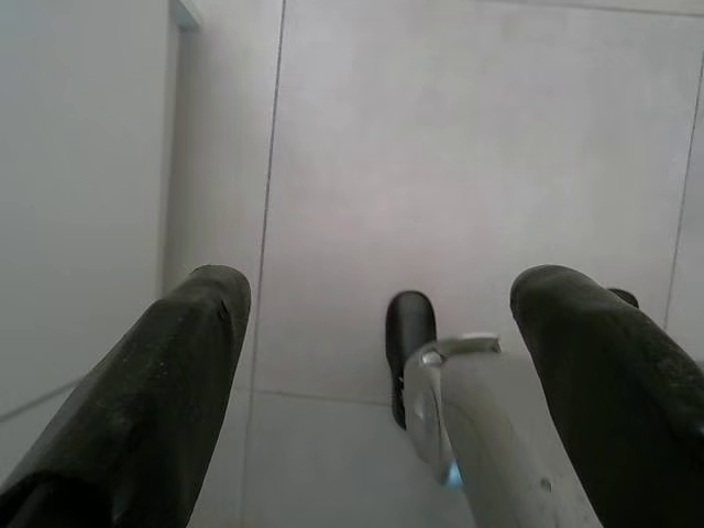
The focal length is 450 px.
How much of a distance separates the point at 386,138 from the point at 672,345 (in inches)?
22.95

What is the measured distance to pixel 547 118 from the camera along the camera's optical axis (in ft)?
2.001

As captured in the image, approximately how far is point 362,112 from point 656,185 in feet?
1.365

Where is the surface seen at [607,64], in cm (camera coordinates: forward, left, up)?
(60.4, -34.1, 26.9)

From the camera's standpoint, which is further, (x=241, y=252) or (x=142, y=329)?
(x=241, y=252)

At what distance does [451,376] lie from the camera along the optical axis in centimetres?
28.6

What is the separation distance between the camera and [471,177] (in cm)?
61.9

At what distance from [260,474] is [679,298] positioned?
0.658 meters

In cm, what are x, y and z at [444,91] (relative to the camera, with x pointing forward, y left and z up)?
(61.2, -12.2, 23.4)

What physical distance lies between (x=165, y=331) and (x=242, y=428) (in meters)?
0.665

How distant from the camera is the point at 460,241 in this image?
0.626 metres

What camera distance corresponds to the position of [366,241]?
0.636 metres

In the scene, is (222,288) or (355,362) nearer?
(222,288)

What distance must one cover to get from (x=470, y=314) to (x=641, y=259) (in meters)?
0.249

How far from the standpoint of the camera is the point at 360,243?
2.089 feet

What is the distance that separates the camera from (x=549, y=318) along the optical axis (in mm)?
89

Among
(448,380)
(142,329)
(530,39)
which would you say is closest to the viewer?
(142,329)

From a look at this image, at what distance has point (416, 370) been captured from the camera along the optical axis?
383 millimetres

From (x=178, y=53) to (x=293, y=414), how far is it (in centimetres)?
54.2

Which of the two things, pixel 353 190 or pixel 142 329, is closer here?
pixel 142 329

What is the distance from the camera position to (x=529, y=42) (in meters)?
0.604

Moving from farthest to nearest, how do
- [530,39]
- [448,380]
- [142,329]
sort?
[530,39], [448,380], [142,329]

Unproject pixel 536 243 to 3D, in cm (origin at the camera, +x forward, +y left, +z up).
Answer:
(62.3, -25.1, 2.7)
